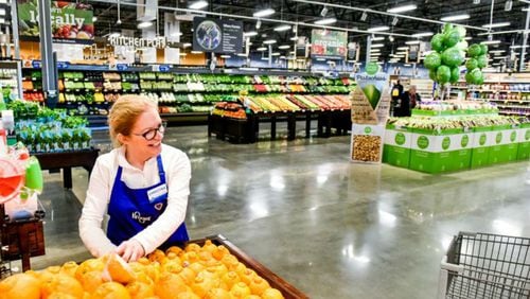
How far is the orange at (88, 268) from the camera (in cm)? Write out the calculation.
Edge pixels: (76, 269), (103, 269)
Actual size ≈ 9.3 cm
Size in pixels = 103 - 76 = 27 px
Focal length ≈ 390 px
Distance = focal length · actual size / size in pixels = 390 · 9.3 / 27 = 134.3 cm
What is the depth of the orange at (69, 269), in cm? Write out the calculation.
Edge pixels: (61, 266), (75, 272)
Actual size ≈ 5.8 cm
Size in pixels = √((75 - 61)² + (272 - 266)²) = 15 px
Distance = focal length · actual size / size in pixels = 390 · 5.8 / 15 = 150.8 cm
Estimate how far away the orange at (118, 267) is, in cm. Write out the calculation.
Edge pixels: (109, 255), (127, 283)
Actual size ≈ 10.6 cm
Size in pixels = √((127 - 109)² + (283 - 255)²) = 33 px
Distance = focal length · actual size / size in pixels = 390 · 10.6 / 33 = 125.3 cm
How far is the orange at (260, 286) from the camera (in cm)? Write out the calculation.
Edge pixels: (251, 293), (266, 280)
Actual size ≈ 7.0 cm
Size in pixels = √((266 - 251)² + (293 - 280)²) = 20 px
Distance = focal length · actual size / size in pixels = 390 · 7.0 / 20 = 136.5 cm
